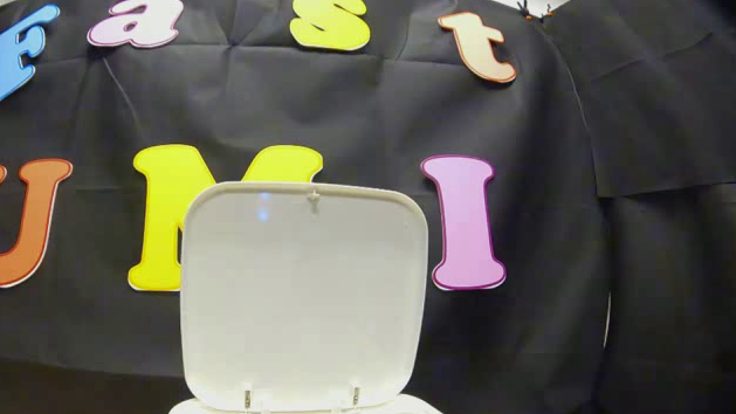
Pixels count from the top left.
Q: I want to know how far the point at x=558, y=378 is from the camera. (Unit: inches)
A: 25.6 inches, roughly.
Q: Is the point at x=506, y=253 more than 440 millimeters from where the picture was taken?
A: yes
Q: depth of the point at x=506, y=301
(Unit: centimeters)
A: Looks like 70.4 centimeters.
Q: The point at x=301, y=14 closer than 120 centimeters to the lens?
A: yes
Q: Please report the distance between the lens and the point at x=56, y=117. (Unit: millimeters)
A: Close to 523 millimeters.
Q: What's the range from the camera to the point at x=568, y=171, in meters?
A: I'd estimate 0.772 meters.
